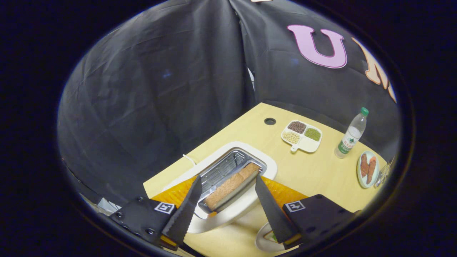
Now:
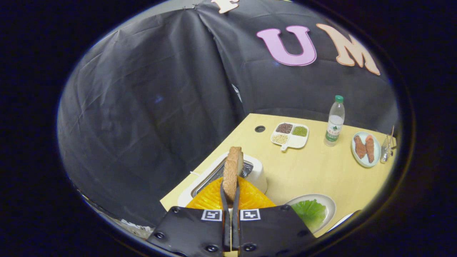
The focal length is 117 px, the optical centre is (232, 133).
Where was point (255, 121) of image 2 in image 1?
[265, 112]
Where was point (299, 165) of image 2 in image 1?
[305, 170]
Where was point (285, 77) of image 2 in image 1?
[308, 74]
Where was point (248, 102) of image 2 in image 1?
[261, 90]
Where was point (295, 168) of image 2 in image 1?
[301, 173]
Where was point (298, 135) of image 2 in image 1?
[311, 138]
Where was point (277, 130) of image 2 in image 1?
[289, 126]
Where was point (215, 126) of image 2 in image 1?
[221, 109]
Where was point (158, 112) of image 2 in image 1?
[162, 84]
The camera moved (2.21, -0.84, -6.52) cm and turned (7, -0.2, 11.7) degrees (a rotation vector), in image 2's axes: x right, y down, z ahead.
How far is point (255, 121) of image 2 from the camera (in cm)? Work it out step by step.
In image 1: (265, 112)
Lens distortion: small
Corrected for the turn = (265, 112) rotated by (-7, 0.2, -11.7) degrees = (261, 120)
Parallax in x = 261 − 255 = 6 px, too small to triangulate
Depth ≈ 65.4 cm
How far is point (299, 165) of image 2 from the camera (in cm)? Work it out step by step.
In image 1: (305, 170)
Lens distortion: too large to triangulate
Depth ≈ 34.3 cm
